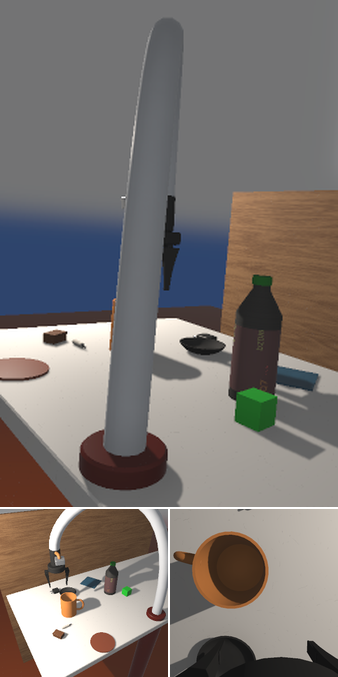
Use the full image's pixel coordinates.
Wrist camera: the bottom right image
In the direction the fingers point, how far is the bowl ahead of the jaws? Answer in a sentence.

Ignoring sideways offset, the bowl is ahead of the fingertips along the gripper's pointing direction by 12.1 centimetres.

Relative to the gripper, how far over to the left or right is the mug? Answer in a sentence.

The lateral shift required before the jaws line up with the mug is 5.1 centimetres left.

wrist camera: gripper needs up or down to point at the mug? Answer in a sentence.

To point right at the mug, the image-frame shift for the gripper is up.

How much up-down offset separates the bowl from the TCP's approach line in the tool frame? Answer in a sentence.

Relative to where the jaws point in the wrist view, the bowl is 7.1 centimetres down.

